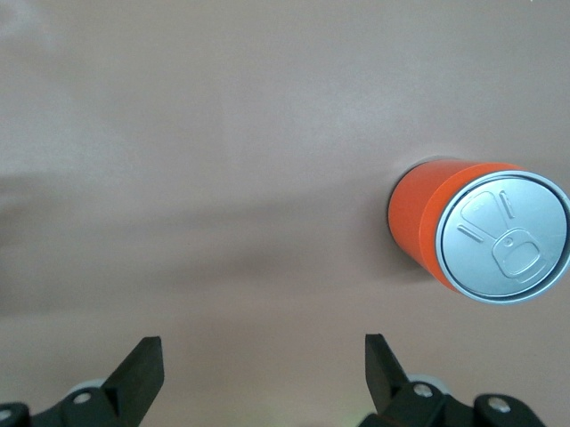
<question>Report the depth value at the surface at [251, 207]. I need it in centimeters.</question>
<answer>62 centimetres</answer>
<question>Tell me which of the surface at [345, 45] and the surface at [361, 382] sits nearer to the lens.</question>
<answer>the surface at [345, 45]</answer>
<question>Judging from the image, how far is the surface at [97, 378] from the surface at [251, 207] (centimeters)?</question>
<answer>50 centimetres</answer>
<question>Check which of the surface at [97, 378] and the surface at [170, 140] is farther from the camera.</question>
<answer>the surface at [97, 378]</answer>
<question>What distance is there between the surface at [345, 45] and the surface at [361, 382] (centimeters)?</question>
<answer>62 centimetres</answer>
